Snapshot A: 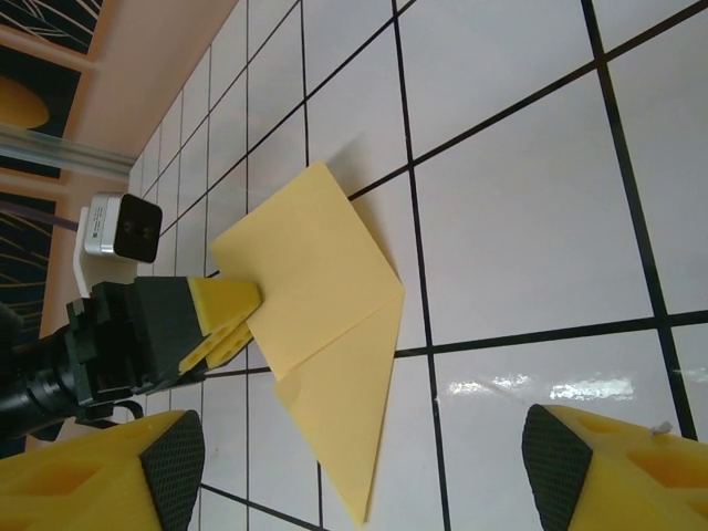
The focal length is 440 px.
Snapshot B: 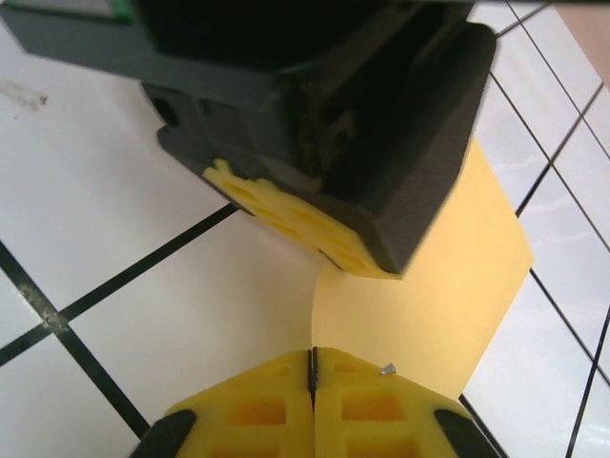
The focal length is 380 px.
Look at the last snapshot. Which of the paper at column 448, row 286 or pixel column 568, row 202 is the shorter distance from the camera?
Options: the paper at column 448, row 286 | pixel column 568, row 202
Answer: the paper at column 448, row 286
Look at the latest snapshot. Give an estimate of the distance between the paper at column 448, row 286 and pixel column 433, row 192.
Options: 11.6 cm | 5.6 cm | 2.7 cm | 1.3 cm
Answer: 11.6 cm
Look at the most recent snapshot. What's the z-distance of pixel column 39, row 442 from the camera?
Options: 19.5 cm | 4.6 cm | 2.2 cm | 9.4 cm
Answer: 9.4 cm
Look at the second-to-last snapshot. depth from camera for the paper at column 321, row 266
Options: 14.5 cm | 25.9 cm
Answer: 25.9 cm
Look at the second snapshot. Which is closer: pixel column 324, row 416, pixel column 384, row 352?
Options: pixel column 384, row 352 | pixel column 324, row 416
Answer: pixel column 324, row 416
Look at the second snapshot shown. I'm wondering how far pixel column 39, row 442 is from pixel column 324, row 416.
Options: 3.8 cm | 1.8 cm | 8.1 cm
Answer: 8.1 cm
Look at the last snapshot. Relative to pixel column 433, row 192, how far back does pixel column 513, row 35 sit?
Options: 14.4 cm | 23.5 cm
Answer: 23.5 cm
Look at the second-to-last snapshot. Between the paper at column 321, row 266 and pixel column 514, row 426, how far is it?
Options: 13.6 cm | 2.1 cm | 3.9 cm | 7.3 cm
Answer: 13.6 cm
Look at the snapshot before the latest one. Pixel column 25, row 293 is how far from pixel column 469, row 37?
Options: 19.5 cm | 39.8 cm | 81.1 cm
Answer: 81.1 cm
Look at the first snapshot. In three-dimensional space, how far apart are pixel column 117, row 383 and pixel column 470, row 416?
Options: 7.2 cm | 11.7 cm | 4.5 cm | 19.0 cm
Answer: 19.0 cm
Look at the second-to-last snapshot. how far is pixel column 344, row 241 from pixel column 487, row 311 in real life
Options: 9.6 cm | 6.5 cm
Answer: 9.6 cm
